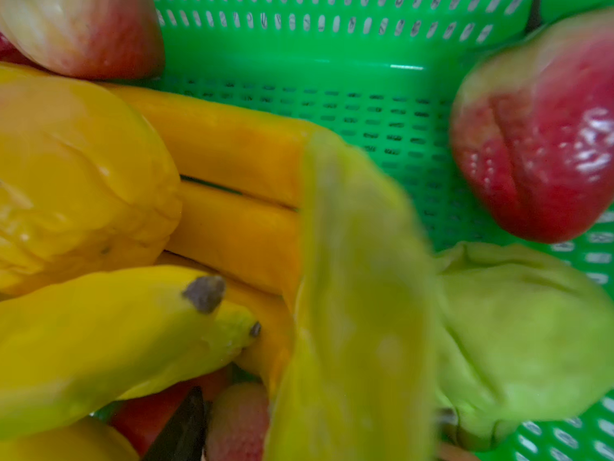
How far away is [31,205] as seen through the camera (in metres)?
0.061

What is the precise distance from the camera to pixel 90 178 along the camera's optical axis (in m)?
0.068

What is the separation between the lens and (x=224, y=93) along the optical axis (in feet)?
0.513

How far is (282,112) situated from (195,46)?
57 millimetres

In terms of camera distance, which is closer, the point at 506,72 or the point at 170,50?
the point at 506,72

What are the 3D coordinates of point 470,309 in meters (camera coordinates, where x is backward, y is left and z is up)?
(-0.097, -0.052, -0.024)

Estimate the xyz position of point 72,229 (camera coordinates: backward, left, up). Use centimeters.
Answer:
(-6.6, 6.4, 0.0)

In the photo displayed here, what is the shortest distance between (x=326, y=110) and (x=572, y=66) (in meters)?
0.089

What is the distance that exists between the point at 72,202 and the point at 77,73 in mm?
71

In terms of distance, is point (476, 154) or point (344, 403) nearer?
point (344, 403)

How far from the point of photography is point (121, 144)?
7.5 cm

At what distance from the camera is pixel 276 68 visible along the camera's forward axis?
0.499 feet

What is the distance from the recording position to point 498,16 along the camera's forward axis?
5.02 inches

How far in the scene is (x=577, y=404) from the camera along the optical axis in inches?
3.60

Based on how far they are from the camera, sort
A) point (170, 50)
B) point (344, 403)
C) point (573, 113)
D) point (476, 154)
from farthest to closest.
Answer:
point (170, 50), point (476, 154), point (573, 113), point (344, 403)

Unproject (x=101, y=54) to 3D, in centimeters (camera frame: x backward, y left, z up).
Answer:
(-10.0, 8.1, 6.5)

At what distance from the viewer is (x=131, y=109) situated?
8.5 centimetres

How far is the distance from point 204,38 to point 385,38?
0.298 feet

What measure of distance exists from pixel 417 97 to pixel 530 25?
44mm

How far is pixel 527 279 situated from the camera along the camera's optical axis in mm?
102

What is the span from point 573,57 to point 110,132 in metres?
0.138

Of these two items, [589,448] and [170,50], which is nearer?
[589,448]

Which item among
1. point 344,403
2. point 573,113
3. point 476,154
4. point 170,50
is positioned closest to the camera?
point 344,403
